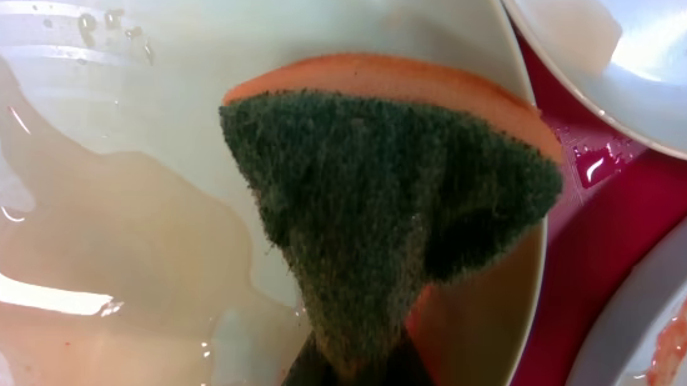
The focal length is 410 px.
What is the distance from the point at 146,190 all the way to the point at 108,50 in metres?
0.03

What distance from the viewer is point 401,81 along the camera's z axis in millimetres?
76

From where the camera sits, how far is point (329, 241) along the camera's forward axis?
0.07m

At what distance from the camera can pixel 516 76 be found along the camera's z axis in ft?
0.27

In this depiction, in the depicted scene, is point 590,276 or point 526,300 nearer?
point 526,300

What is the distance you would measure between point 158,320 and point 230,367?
2.1 centimetres

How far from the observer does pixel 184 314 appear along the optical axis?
95mm

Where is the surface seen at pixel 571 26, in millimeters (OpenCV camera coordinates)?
(50, -37, 86)

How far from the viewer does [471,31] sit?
80 mm

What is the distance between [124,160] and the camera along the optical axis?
8.4 cm

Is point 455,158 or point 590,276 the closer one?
point 455,158

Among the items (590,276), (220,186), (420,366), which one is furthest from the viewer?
(590,276)

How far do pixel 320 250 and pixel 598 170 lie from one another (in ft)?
0.26

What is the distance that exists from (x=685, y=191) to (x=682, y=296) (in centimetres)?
2.9

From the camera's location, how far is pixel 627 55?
0.09 meters

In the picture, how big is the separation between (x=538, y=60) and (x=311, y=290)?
71mm

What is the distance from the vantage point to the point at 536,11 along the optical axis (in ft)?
0.27

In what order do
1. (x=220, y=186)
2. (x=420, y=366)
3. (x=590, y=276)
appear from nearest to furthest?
(x=420, y=366) < (x=220, y=186) < (x=590, y=276)

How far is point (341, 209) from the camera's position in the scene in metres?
0.07

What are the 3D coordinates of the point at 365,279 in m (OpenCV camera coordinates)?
(0.004, 0.015, 0.072)

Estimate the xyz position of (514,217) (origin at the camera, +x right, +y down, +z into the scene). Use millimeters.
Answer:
(32, 5, 74)

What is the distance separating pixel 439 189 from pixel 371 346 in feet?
0.10

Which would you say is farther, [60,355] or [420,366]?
[60,355]
